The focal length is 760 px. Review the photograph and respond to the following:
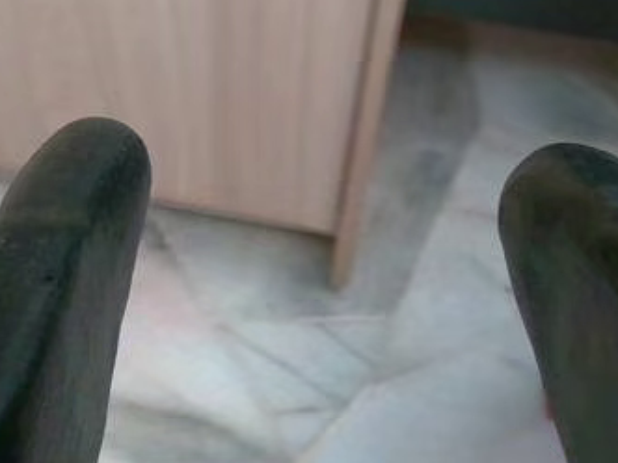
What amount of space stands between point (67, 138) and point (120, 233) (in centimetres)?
1.5

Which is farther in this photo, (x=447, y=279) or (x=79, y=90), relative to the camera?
(x=447, y=279)

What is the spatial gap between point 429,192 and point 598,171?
2.438 feet

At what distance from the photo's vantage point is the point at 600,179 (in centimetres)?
8.9

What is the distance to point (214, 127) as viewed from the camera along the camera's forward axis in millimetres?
581

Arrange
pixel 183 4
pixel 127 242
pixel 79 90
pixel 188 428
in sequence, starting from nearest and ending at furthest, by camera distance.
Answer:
pixel 127 242
pixel 183 4
pixel 79 90
pixel 188 428

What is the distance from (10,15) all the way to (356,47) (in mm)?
250

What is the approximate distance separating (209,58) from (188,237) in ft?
0.930

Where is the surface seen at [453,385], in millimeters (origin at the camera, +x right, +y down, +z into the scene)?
(127, 136, 697)

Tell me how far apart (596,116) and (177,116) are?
56.9cm

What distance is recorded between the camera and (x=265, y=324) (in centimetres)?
71.8

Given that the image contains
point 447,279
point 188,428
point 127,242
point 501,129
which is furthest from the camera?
point 501,129

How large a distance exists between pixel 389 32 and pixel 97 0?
0.650 ft

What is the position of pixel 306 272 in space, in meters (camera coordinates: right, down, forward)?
(-0.004, 0.039, 0.755)

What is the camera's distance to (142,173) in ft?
0.340

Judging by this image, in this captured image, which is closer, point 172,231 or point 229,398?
point 229,398

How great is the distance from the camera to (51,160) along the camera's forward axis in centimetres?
8.9

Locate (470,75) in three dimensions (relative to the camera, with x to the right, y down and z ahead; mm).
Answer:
(202, -197, 946)

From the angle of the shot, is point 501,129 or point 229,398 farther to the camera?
point 501,129

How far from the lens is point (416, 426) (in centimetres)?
67.3

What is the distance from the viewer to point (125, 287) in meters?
0.099

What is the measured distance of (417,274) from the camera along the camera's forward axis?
764 mm

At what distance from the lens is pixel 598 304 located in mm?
80
